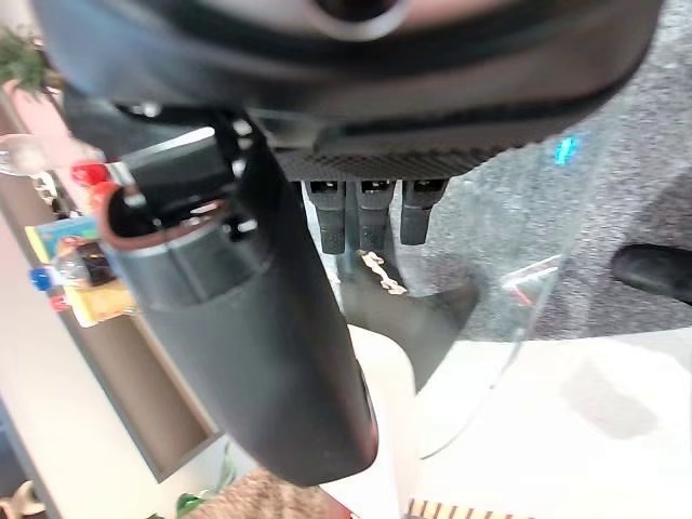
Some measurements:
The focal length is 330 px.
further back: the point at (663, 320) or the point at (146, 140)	The point at (663, 320).
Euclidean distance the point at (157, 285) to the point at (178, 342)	0.017 meters.
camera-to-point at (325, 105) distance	0.053 meters.
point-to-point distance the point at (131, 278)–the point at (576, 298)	0.732 meters.
